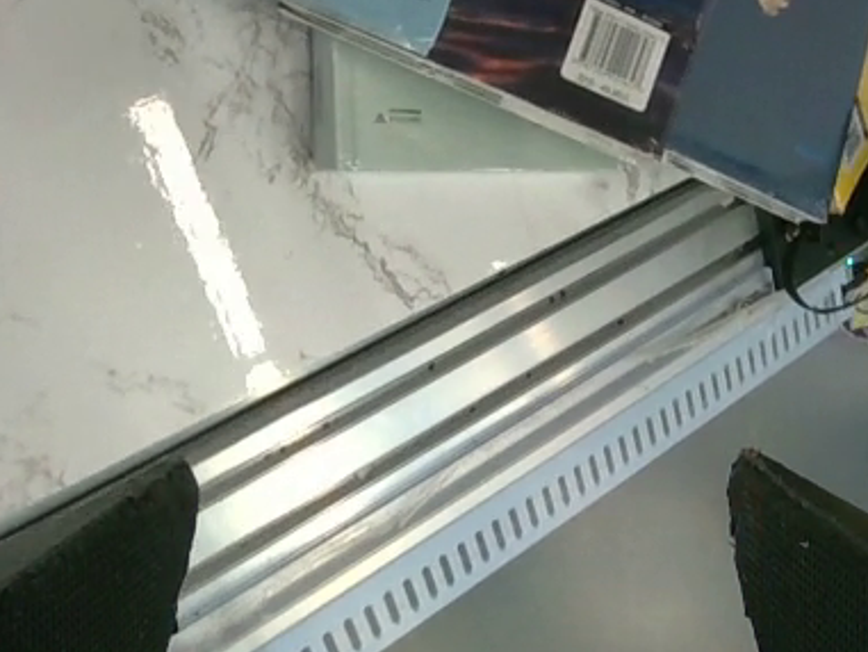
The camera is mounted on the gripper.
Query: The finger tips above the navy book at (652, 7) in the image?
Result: No.
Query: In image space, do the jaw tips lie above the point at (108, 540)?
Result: Yes.
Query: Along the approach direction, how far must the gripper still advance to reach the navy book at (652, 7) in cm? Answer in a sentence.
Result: Ignoring sideways offset, the navy book at (652, 7) is ahead of the fingertips along the approach axis by 23.0 cm.
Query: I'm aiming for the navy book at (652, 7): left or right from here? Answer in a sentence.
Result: Relative to the end effector, the navy book at (652, 7) falls on the right.
